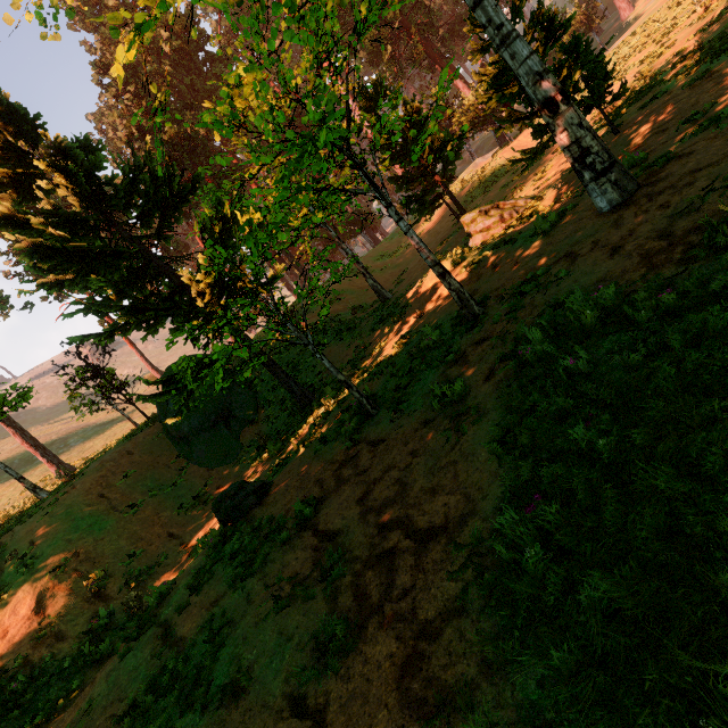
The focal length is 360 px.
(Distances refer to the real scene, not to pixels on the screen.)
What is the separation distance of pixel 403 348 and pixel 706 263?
6.99m

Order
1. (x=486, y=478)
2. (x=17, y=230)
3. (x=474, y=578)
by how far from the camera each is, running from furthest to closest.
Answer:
1. (x=17, y=230)
2. (x=486, y=478)
3. (x=474, y=578)

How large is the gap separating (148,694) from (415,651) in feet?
14.2

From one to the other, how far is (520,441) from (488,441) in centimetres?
50

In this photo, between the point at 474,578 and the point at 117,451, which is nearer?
the point at 474,578

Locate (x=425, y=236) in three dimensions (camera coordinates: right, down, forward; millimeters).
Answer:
(5075, -10475, 29797)

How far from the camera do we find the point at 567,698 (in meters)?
2.31

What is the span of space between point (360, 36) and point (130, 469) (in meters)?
16.0

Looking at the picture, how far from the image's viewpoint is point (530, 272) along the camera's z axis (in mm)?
7918

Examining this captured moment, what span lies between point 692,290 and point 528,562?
359 cm

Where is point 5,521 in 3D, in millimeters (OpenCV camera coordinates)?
(-21475, 9427, 21781)

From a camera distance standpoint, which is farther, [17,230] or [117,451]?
[117,451]

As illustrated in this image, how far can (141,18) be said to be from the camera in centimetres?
625

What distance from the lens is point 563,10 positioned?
38.1 m

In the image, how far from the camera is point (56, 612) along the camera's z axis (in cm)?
971

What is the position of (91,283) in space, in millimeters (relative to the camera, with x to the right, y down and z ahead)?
(-8642, -2544, 11547)

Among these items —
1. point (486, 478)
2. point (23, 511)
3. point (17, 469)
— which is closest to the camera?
point (486, 478)

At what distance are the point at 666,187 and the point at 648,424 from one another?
5.78 m

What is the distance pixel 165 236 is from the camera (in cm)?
1293

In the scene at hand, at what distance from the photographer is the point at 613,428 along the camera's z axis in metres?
3.57

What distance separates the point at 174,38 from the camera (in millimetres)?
33250

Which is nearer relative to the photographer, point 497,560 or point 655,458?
point 655,458

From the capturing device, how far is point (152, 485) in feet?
46.6
